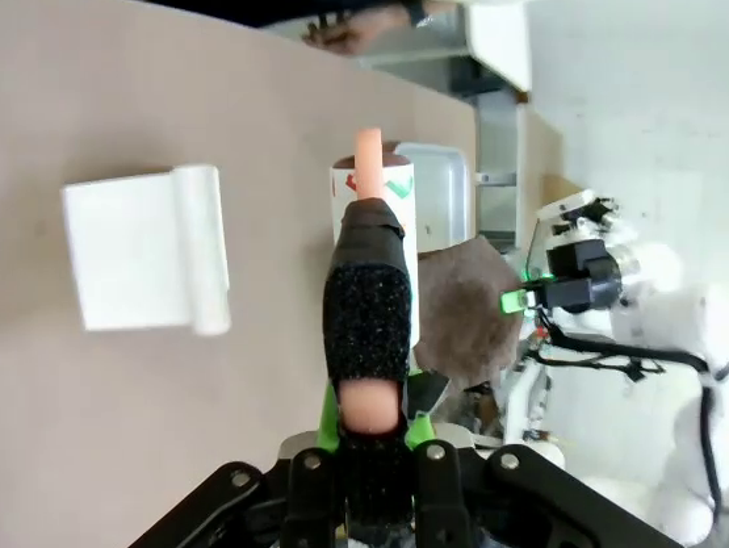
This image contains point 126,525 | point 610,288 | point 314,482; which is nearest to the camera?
point 314,482

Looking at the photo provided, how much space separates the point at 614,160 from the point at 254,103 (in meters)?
3.806

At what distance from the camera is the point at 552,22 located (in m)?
3.494

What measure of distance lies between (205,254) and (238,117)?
0.189 m

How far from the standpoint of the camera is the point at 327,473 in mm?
106

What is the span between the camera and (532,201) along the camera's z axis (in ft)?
7.027

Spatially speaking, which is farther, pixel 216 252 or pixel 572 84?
pixel 572 84

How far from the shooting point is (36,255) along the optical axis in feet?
0.868

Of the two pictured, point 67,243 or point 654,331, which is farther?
point 654,331

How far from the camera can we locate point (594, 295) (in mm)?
491

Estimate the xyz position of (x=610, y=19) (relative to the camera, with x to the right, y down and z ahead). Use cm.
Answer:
(201.7, -214.1, 317.8)

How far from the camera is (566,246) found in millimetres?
513

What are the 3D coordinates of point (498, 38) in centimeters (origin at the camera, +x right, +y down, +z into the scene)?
(36.6, -65.5, 117.0)

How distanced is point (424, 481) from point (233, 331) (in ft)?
1.187

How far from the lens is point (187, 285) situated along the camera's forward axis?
0.294 m

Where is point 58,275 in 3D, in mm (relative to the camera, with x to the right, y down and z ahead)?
(-211, 0, 280)

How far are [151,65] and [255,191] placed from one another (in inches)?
6.31

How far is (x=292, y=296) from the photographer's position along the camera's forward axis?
505mm

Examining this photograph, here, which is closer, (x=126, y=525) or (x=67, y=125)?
(x=67, y=125)

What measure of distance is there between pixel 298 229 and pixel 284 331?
0.111m

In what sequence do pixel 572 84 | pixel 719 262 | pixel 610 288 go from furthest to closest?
pixel 572 84 → pixel 719 262 → pixel 610 288

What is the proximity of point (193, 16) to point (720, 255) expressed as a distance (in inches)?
159.78

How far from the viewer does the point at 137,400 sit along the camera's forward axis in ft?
1.119
